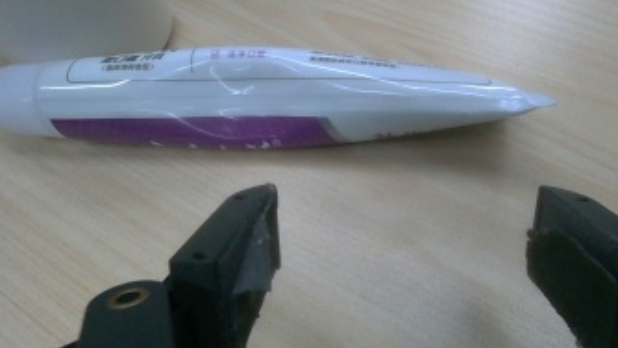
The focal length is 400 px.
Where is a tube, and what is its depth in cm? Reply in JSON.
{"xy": [202, 97], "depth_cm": 14.4}
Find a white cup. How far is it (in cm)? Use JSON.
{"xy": [61, 10], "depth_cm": 14.6}
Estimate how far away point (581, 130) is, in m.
0.162
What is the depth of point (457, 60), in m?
0.182
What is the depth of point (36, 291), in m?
0.134
